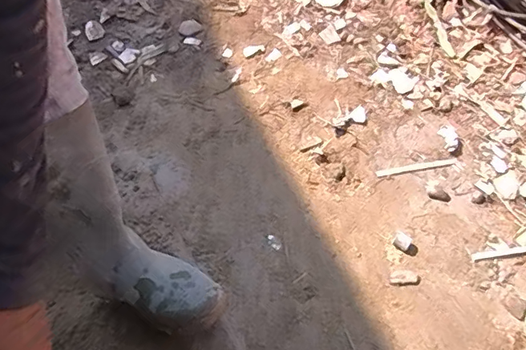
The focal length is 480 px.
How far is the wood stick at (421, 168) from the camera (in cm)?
112.5
